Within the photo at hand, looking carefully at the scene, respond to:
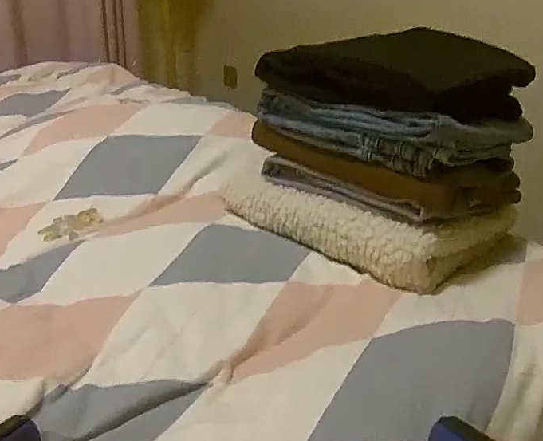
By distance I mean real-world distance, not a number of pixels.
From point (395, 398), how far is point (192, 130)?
58.4 cm

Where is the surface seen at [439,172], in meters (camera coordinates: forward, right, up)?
(0.552, 0.160, 0.047)

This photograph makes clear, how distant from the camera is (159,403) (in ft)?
1.482

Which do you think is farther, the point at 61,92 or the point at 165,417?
the point at 61,92

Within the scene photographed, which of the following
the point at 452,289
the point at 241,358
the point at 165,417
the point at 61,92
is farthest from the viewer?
the point at 61,92

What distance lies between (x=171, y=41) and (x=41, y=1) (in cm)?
56.4

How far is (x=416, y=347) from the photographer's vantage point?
1.512ft

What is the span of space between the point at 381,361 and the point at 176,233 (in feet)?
1.004

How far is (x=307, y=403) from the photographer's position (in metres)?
0.414

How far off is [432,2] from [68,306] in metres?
1.427

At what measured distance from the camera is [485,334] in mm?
472

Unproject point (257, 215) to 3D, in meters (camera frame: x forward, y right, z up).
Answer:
(0.700, -0.016, 0.006)

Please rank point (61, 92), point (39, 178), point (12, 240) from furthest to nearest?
1. point (61, 92)
2. point (39, 178)
3. point (12, 240)

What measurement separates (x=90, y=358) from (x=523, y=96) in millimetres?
1367

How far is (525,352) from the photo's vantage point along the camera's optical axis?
0.468 m

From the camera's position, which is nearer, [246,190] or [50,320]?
[50,320]

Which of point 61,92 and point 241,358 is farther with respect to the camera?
point 61,92

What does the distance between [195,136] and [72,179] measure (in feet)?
0.634

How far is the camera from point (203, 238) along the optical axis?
65.8 centimetres

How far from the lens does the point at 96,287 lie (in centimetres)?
58.3

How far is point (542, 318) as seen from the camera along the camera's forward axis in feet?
1.667

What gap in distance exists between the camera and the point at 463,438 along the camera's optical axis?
0.119 meters

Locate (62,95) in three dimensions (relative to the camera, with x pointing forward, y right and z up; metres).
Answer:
(1.235, -0.453, 0.282)
